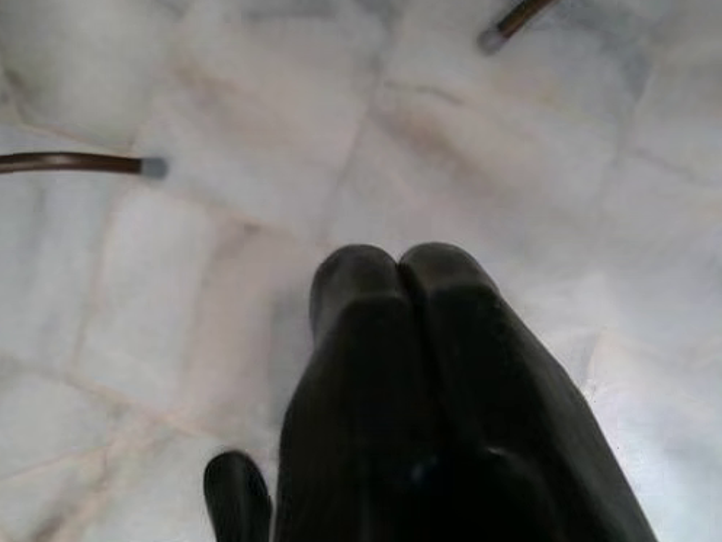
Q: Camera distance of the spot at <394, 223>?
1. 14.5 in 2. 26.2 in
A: 2
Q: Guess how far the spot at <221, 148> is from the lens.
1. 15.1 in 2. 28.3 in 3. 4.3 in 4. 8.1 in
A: 2
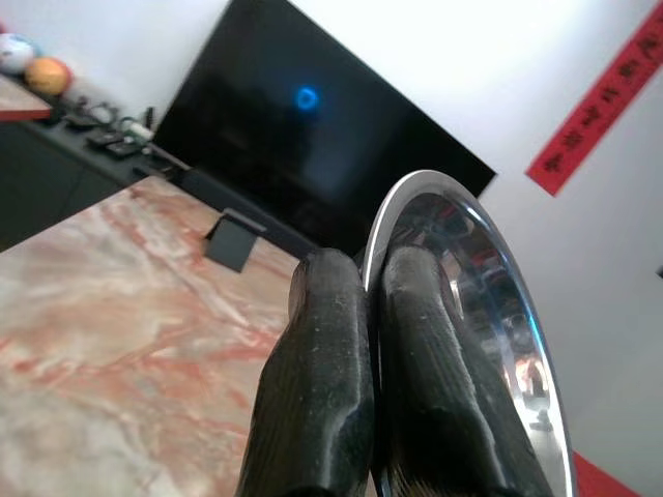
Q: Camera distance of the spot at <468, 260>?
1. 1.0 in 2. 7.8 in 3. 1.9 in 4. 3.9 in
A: 2
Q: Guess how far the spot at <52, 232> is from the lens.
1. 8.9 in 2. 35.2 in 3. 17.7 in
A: 3
